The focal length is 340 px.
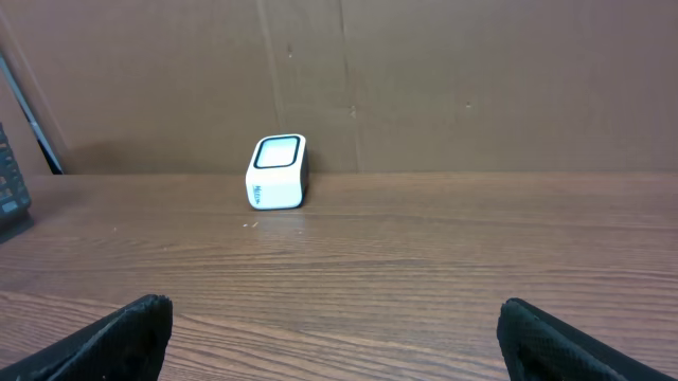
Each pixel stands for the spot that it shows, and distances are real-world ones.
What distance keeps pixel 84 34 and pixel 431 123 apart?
73.2cm

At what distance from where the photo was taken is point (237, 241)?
48.2 cm

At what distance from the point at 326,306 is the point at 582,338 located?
30.2cm

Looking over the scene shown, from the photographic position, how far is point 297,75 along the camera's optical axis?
60.6 cm

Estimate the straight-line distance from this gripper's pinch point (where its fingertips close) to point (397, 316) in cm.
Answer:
25.4

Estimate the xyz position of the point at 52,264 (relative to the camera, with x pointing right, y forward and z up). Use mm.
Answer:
(-411, 493, -109)

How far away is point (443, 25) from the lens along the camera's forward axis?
0.508m

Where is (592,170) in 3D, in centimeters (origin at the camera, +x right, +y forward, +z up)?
(40.4, 53.5, 2.8)

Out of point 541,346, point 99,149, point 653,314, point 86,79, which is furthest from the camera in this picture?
point 99,149

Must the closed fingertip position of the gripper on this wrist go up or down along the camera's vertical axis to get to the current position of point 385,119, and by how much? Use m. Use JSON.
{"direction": "up", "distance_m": 0.156}

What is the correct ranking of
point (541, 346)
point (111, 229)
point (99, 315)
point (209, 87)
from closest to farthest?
point (541, 346) → point (99, 315) → point (111, 229) → point (209, 87)

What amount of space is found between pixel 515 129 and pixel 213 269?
49.2 cm

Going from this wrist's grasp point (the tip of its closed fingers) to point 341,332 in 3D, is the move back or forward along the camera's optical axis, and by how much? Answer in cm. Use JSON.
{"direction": "forward", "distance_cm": 22.3}

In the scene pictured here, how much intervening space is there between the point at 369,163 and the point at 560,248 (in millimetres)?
337

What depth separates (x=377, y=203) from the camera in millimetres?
533

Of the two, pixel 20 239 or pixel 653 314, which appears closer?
pixel 653 314

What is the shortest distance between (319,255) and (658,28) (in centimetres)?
52.5

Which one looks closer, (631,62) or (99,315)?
(99,315)

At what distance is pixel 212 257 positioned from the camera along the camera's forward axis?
0.454m

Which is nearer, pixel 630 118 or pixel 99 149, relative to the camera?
pixel 630 118

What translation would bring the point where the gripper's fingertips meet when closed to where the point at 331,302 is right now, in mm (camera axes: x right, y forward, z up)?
(-5, 260, -82)

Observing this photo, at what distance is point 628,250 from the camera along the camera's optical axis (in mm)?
367

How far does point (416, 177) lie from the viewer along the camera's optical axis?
0.599 metres

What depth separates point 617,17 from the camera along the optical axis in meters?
0.447

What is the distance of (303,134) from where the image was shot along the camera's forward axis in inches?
25.70

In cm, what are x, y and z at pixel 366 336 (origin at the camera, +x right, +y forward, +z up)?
(2.7, 31.0, -13.3)

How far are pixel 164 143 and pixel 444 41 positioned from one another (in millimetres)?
613
